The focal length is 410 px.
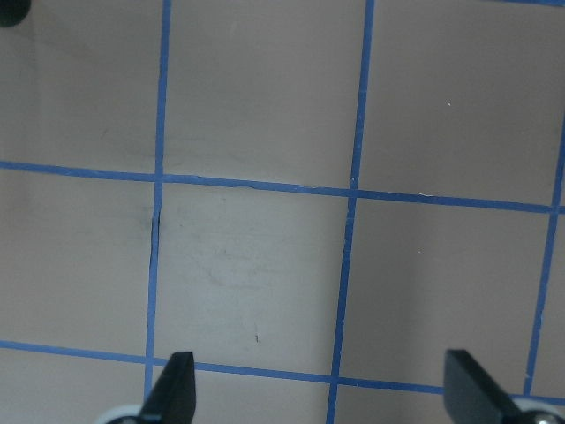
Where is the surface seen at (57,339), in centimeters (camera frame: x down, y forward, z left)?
(16.8, 53.3, 29.9)

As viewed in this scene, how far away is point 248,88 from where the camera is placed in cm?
49.2

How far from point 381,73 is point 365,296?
0.270m

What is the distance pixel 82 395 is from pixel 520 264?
22.99 inches

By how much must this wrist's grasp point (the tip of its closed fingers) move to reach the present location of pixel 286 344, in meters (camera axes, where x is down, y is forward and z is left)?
(0.111, 0.358, 0.012)

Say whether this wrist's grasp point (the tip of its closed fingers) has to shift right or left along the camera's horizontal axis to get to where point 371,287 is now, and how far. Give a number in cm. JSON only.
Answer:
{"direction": "right", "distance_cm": 9.3}

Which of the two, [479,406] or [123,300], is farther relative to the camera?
[123,300]

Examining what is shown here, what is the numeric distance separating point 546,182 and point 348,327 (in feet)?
0.966

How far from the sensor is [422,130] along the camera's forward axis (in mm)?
486

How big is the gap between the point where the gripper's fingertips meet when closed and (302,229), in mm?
346

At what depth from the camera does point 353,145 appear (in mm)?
492

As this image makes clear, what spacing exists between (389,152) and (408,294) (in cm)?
17.6

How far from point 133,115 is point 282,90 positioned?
0.186m

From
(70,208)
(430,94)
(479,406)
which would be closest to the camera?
(479,406)

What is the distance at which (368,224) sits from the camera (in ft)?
1.638

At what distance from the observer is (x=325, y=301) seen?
511 millimetres

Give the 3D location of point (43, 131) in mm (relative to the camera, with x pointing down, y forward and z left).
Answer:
(-100, 509, 303)

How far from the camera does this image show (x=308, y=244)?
0.505 metres

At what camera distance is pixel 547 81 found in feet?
1.555

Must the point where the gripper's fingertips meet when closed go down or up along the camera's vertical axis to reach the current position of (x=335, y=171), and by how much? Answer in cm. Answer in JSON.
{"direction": "up", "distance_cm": 10.6}

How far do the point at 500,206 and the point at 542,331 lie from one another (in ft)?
0.543

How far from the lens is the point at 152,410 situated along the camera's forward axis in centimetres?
11.1

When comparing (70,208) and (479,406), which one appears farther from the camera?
(70,208)

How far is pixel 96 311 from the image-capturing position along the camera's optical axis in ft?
1.729

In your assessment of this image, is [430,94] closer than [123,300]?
Yes

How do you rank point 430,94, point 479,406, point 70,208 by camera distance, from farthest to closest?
point 70,208 → point 430,94 → point 479,406

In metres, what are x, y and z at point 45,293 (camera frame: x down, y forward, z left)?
(0.107, 0.528, 0.313)
